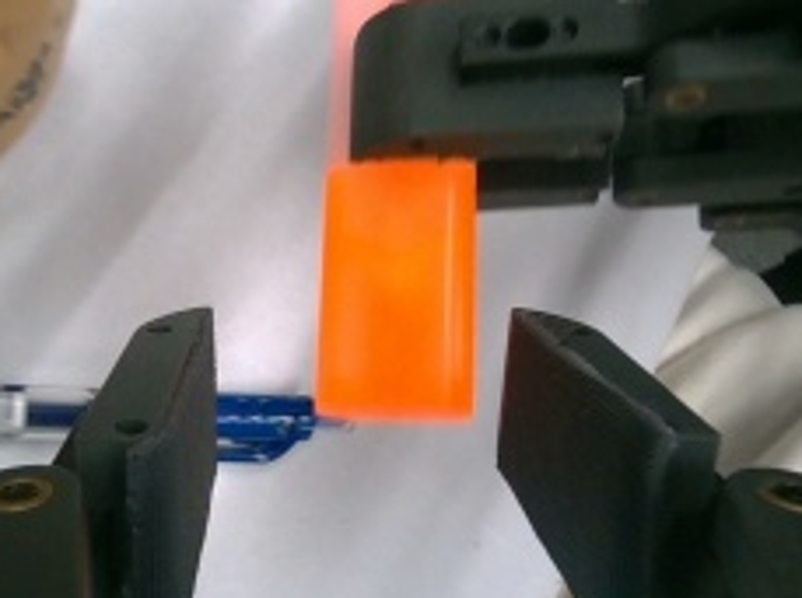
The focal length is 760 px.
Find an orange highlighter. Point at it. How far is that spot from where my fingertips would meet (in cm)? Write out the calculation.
Where the fingertips would meet: at (375, 377), depth ≈ 11.2 cm
Orange highlighter: at (397, 302), depth ≈ 11.6 cm
Forward = object depth − fingertip depth = 11.6 − 11.2 = 0.4 cm
Right of the fingertips ≈ 0.4 cm
Down from the fingertips ≈ -1.1 cm
Total distance = √(forward² + right² + down²) = √(0.4² + 0.4² + (-1.1)²) = 1.2 cm
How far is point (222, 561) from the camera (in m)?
0.176
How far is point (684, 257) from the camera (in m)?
0.245
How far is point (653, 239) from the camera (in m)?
0.240
